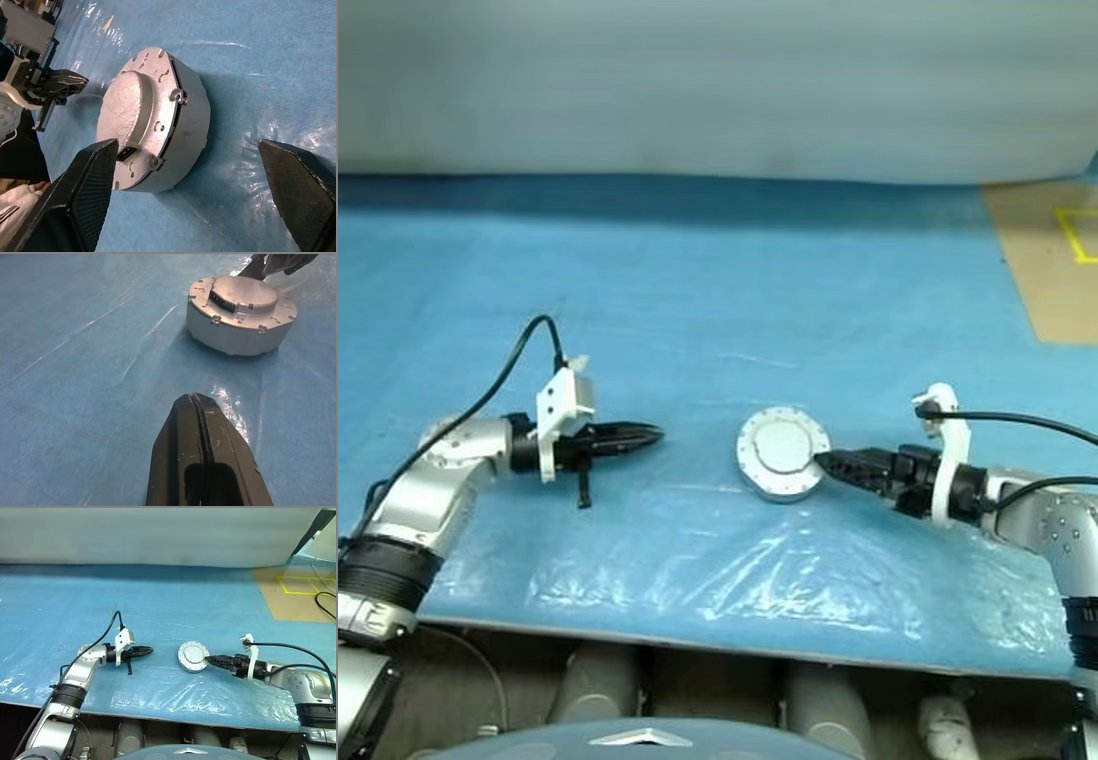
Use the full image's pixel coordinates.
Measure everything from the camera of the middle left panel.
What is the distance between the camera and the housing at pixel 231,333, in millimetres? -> 163 millimetres
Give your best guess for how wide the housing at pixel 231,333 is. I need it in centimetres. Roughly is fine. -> 9 centimetres
